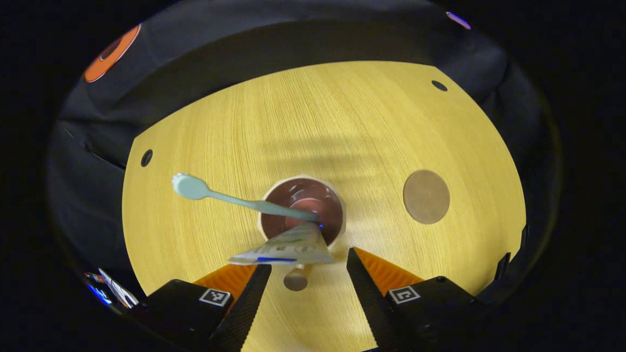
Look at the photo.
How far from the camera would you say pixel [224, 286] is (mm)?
72 mm.
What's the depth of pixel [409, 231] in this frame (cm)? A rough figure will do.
24 cm.
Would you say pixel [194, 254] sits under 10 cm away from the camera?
No.
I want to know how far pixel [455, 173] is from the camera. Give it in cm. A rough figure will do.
27 cm.
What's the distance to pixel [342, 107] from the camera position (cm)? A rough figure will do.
34 cm.
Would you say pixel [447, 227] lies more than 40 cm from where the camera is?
No.
